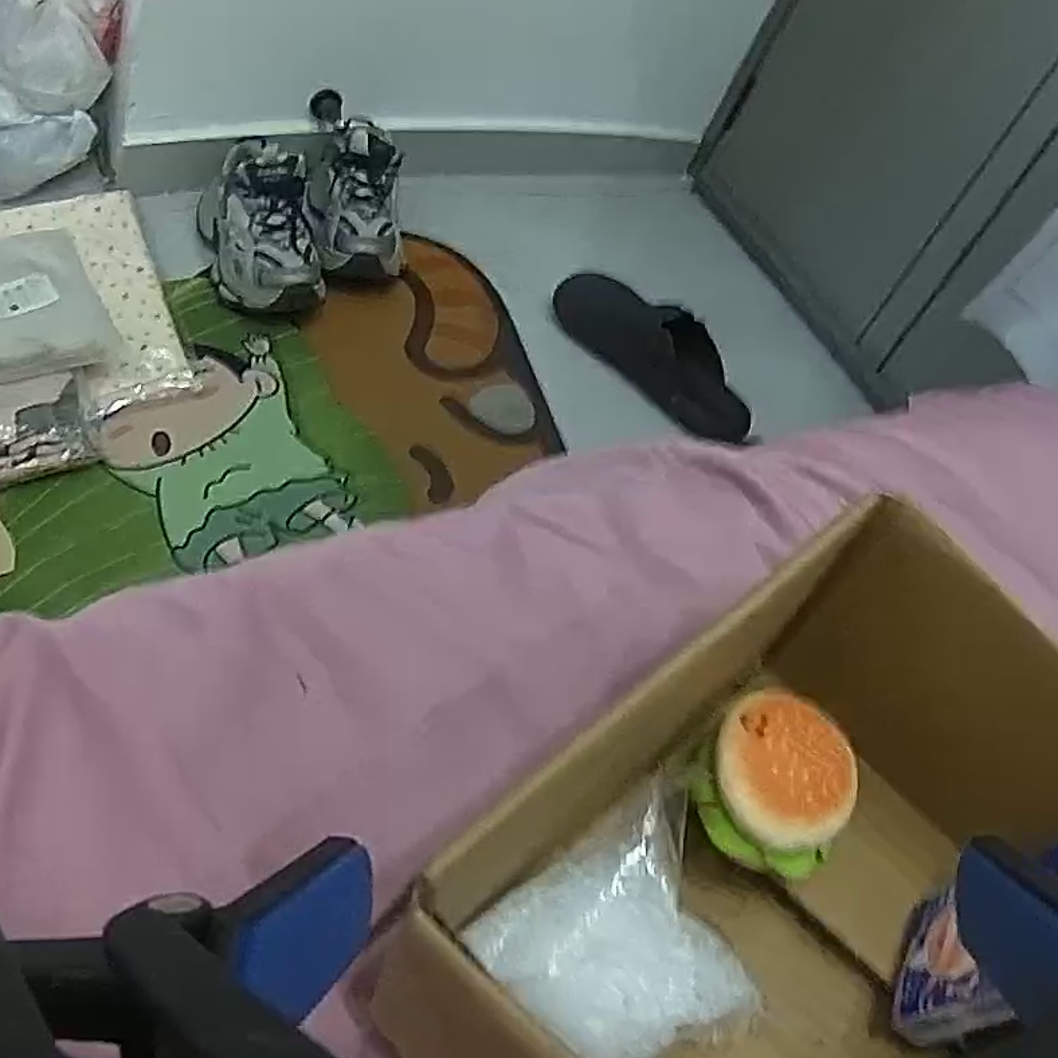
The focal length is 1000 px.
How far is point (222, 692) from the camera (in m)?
0.271
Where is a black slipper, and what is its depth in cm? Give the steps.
Pixel: (659, 368)
Opposite edges: (570, 275), (751, 425)
Apparent size = √((751 − 570)² + (425 − 275)²) = 235 px
Physical size ≈ 28.8 cm
Distance = focal length × physical size / apparent size = 1000 × 28.8 / 235 = 122.6 cm
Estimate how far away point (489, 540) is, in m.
0.349
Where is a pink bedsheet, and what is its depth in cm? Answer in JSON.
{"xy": [142, 737], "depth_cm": 25.1}
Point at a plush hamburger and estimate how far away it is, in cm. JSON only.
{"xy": [780, 784], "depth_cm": 28.8}
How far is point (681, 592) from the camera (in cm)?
36.3
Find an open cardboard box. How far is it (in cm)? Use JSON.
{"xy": [962, 630], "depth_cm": 30.8}
